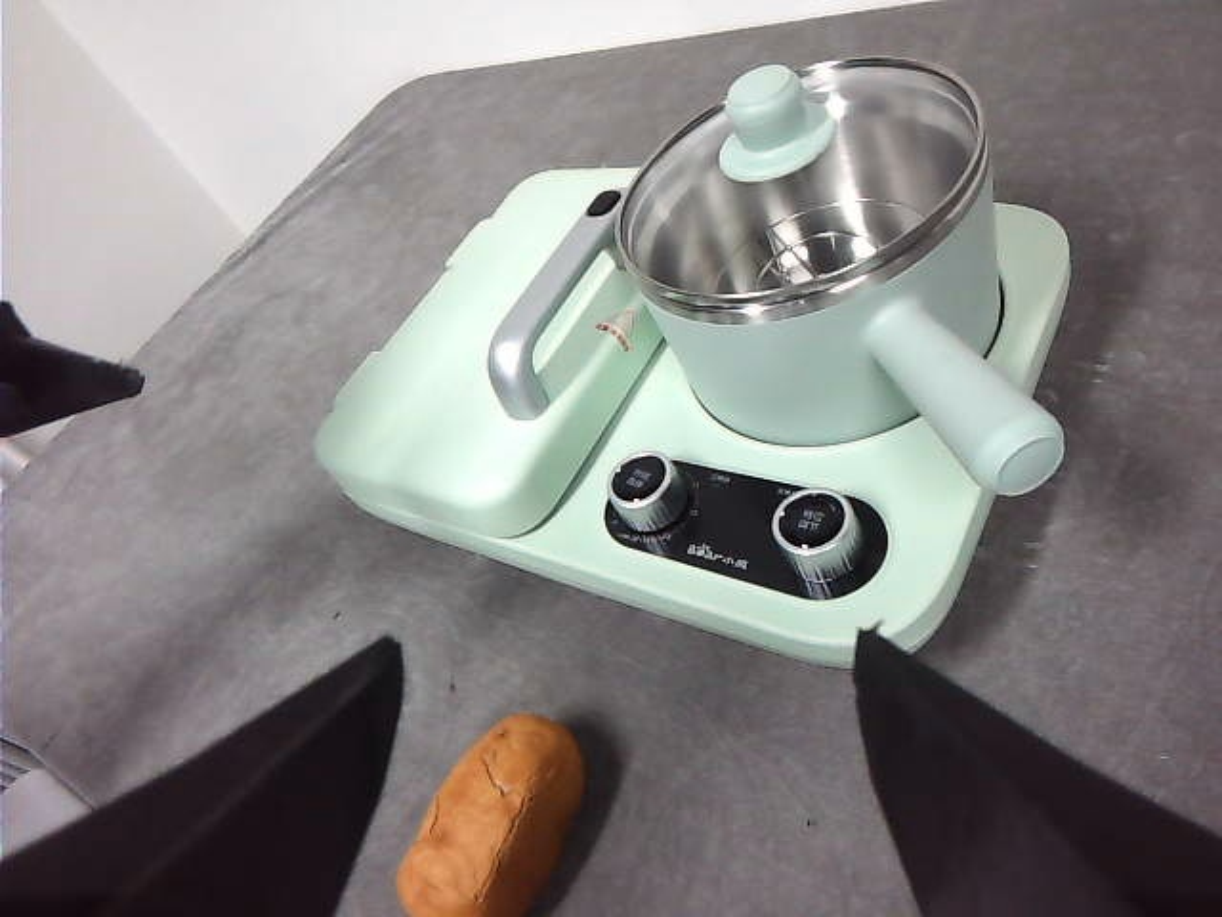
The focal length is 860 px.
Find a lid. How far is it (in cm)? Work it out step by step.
Location: (833, 170)
Edges: (624, 203), (984, 177)
Span in the image = √((984 − 624)² + (203 − 177)²) = 361 px
Physical span ≈ 15.4 cm
Distance = focal length × physical span ÷ span in the image = 860 × 15.4 ÷ 361 = 36.7 cm
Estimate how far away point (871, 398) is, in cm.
35.8
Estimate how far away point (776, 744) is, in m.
0.37
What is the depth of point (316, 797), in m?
0.10
